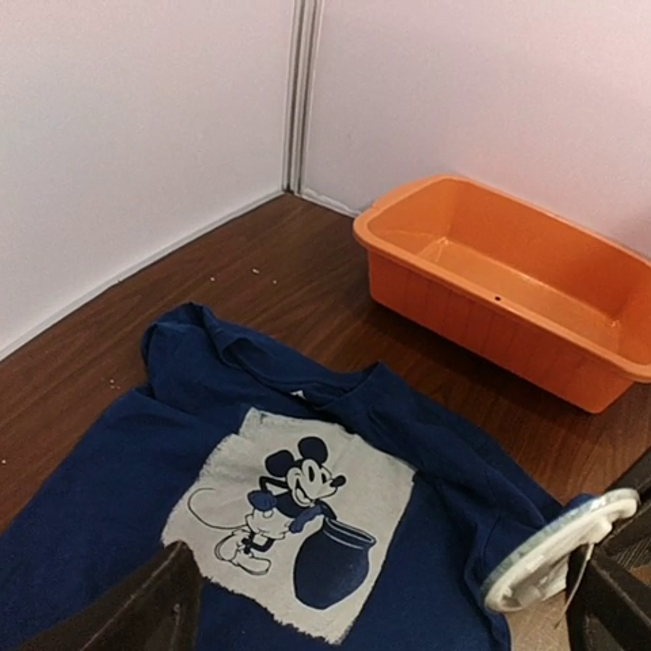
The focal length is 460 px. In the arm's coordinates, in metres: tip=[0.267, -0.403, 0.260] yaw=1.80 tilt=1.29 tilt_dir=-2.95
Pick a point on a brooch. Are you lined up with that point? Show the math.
Brooch: at (559, 549)
Where the gripper would land if lowered vertically: below the picture
Offset right in the picture ≈ 0.036 m
Offset up in the picture ≈ 0.000 m
Picture right, in the arm's axes = (cos(yaw), sin(yaw)) = (cos(1.80), sin(1.80)) = (-0.227, 0.974)
Picture up, in the arm's axes = (-sin(yaw), cos(yaw)) = (-0.974, -0.227)
Move = offset right × picture right + offset up × picture up = 0.036 × (-0.227, 0.974) + 0.000 × (-0.974, -0.227) = (-0.008, 0.035) m
New position = tip + move = (0.267, -0.403) + (-0.008, 0.035) = (0.259, -0.368) m
Length of the move = √((-0.008)² + 0.035²) = 0.036 m
Lined up (within 0.02 m)? 0.036 ≥ 0.02, so no
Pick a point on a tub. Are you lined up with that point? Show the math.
Tub: at (475, 326)
Where the gripper would land if lowered vertically: below the picture
Offset right in the picture ≈ 0.125 m
Offset up in the picture ≈ 0.338 m
Picture right, in the arm's axes = (cos(yaw), sin(yaw)) = (cos(1.80), sin(1.80)) = (-0.227, 0.974)
Picture up, in the arm's axes = (-sin(yaw), cos(yaw)) = (-0.974, -0.227)
Move = offset right × picture right + offset up × picture up = 0.125 × (-0.227, 0.974) + 0.338 × (-0.974, -0.227) = (-0.358, 0.045) m
New position = tip + move = (0.267, -0.403) + (-0.358, 0.045) = (-0.091, -0.358) m
Length of the move = √((-0.358)² + 0.045²) = 0.361 m
Lined up (within 0.02 m)? 0.361 ≥ 0.02, so no
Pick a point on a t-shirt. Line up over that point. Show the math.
T-shirt: at (94, 460)
Where the gripper would land if lowered vertically: below the picture
Offset right in the picture ≈ -0.227 m
Offset up in the picture ≈ 0.154 m
Picture right, in the arm's axes = (cos(yaw), sin(yaw)) = (cos(1.80), sin(1.80)) = (-0.227, 0.974)
Picture up, in the arm's axes = (-sin(yaw), cos(yaw)) = (-0.974, -0.227)
Move = offset right × picture right + offset up × picture up = -0.227 × (-0.227, 0.974) + 0.154 × (-0.974, -0.227) = (-0.098, -0.256) m
New position = tip + move = (0.267, -0.403) + (-0.098, -0.256) = (0.169, -0.659) m
Length of the move = √((-0.098)² + (-0.256)²) = 0.274 m
Lined up to begin with (within 0.02 m)? 0.274 ≥ 0.02, so no
